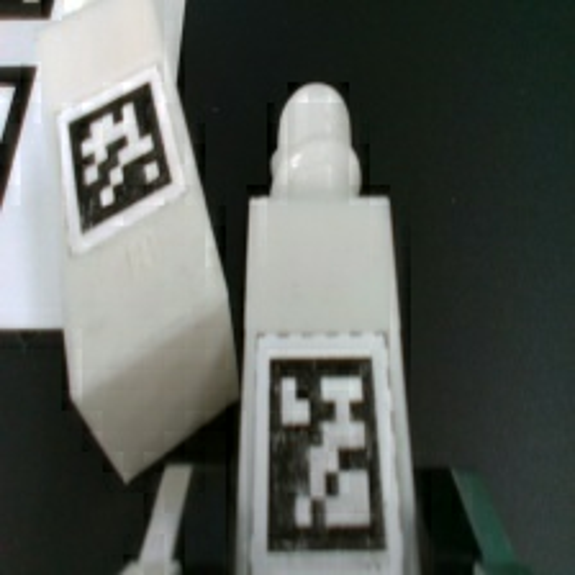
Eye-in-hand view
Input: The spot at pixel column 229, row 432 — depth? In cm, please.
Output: approximately 10.4 cm
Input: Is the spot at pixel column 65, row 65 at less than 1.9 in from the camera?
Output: no
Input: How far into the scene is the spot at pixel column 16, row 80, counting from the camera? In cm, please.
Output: approximately 14.0 cm
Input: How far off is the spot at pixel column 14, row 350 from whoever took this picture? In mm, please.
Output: approximately 110 mm
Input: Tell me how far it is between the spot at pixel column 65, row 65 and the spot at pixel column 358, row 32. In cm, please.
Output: approximately 9.6 cm
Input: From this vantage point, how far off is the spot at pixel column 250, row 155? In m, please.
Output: approximately 0.131 m
